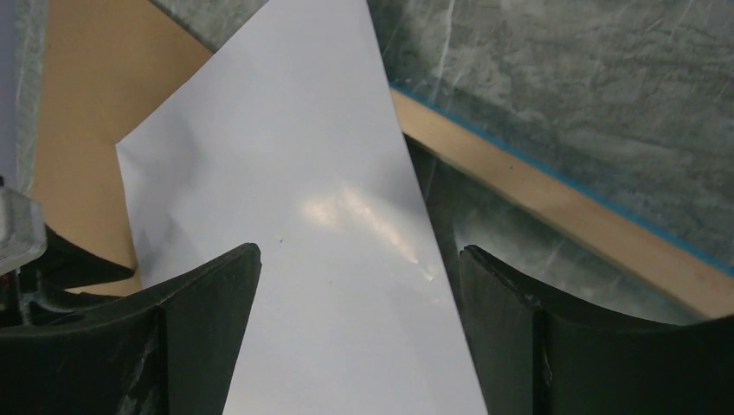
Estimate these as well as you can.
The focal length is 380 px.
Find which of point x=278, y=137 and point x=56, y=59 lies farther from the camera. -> point x=56, y=59
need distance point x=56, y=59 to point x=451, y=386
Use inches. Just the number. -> 20.1
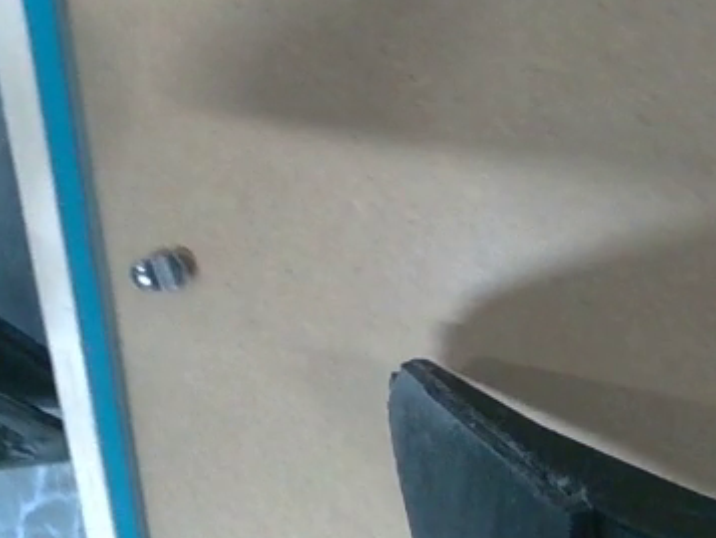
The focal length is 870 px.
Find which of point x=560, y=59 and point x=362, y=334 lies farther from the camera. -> point x=362, y=334
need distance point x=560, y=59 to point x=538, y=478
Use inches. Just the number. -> 2.5
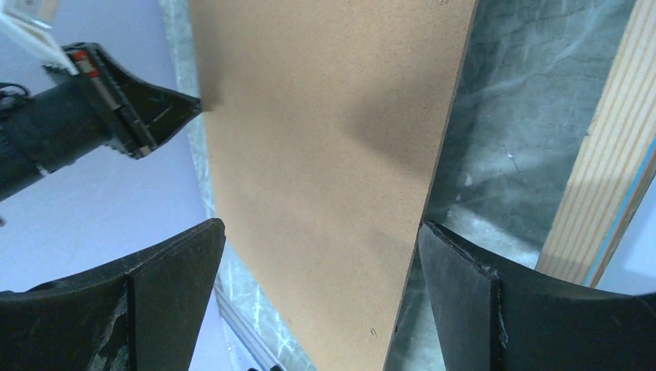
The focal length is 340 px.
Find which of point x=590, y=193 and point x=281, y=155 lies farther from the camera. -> point x=281, y=155
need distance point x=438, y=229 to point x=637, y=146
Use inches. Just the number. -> 2.4
